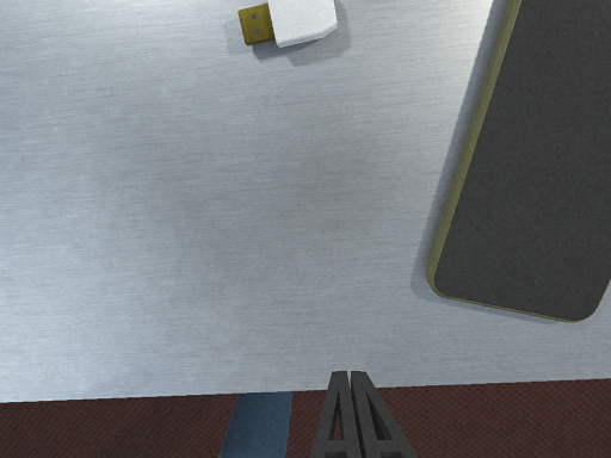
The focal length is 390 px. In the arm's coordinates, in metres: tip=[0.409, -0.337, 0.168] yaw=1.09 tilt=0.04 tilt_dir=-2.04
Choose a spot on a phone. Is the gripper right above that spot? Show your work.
Phone: at (535, 171)
Where the gripper would land: (339, 263)
Gap right in the picture ~ 0.077 m
Gap up in the picture ~ 0.045 m
Picture right, in the arm's axes = (cos(yaw), sin(yaw)) = (cos(1.09), sin(1.09)) = (0.462, 0.887)
Picture up, in the arm's axes = (-sin(yaw), cos(yaw)) = (-0.887, 0.462)
Move = gap right * picture right + gap up * picture up = 0.077 * (0.462, 0.887) + 0.045 * (-0.887, 0.462) = (-0.004, 0.089) m
Goal = tip + move = (0.409, -0.337) + (-0.004, 0.089) = (0.405, -0.248) m
Distance to move = sqrt((-0.004)**2 + 0.089**2) = 0.089 m
Lined up (within 0.02 m)? 0.089 >= 0.02, so no
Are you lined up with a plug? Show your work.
Plug: at (288, 22)
Where the gripper would land: (339, 263)
Gap right in the picture ~ -0.020 m
Gap up in the picture ~ 0.100 m
Picture right, in the arm's axes = (cos(yaw), sin(yaw)) = (cos(1.09), sin(1.09)) = (0.462, 0.887)
Picture up, in the arm's axes = (-sin(yaw), cos(yaw)) = (-0.887, 0.462)
Move = gap right * picture right + gap up * picture up = -0.020 * (0.462, 0.887) + 0.100 * (-0.887, 0.462) = (-0.098, 0.028) m
Goal = tip + move = (0.409, -0.337) + (-0.098, 0.028) = (0.311, -0.309) m
Distance to move = sqrt((-0.098)**2 + 0.028**2) = 0.102 m
Lined up (within 0.02 m)? 0.102 >= 0.02, so no
